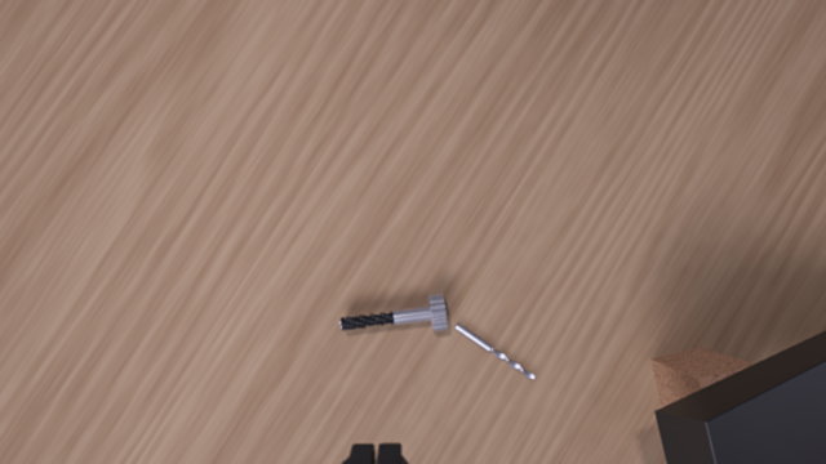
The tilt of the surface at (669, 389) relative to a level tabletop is 90 deg.
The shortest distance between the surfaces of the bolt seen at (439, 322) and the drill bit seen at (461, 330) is 0.7 cm.
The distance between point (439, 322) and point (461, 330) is 2.5 cm.
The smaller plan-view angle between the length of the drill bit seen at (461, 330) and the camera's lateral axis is 34 deg.
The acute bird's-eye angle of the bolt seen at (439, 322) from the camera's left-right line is 7 deg.
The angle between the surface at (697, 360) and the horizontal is 90 deg.
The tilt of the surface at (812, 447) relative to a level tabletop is 23 deg.
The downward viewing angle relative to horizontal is 87 deg.
